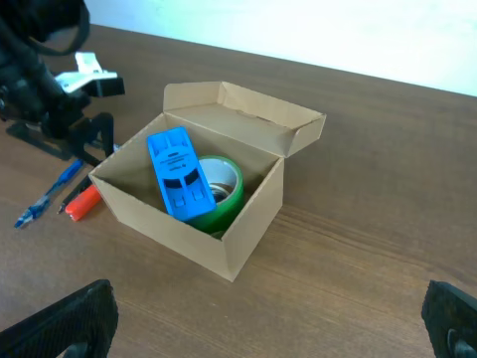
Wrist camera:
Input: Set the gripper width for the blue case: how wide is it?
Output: 2.0 inches
